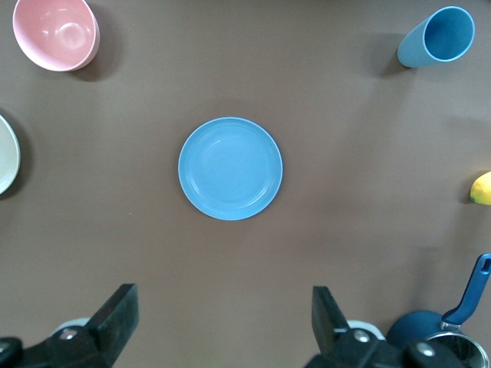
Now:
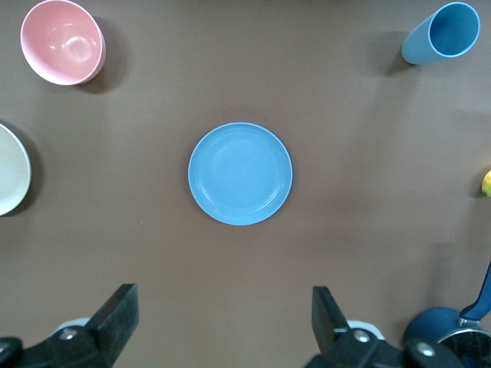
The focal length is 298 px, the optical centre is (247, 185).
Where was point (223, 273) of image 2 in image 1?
[210, 267]
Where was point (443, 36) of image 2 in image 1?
[438, 40]
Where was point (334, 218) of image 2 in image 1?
[322, 217]
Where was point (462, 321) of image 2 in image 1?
[443, 325]
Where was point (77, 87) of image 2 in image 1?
[69, 73]
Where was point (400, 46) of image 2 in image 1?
[396, 48]
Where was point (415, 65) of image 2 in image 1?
[410, 68]
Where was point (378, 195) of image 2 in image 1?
[367, 197]
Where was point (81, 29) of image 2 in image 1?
[76, 15]
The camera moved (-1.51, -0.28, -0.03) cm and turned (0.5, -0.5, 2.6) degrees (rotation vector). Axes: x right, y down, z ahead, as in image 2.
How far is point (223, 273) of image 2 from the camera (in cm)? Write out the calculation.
Match in image 1: (210, 267)
Lens distortion: small
With the camera's turn undone = (210, 267) rotated by (-0.5, 0.5, -2.6) degrees = (216, 271)
Parallax in x = 216 − 223 = -7 px, too small to triangulate
Estimated depth ≈ 62.8 cm
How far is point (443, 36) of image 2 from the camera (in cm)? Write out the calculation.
Match in image 1: (438, 40)
Lens distortion: small
With the camera's turn undone = (438, 40) rotated by (-0.5, 0.5, -2.6) degrees = (434, 34)
Parallax in x = 434 − 443 = -9 px, too small to triangulate
Estimated depth ≈ 51.5 cm
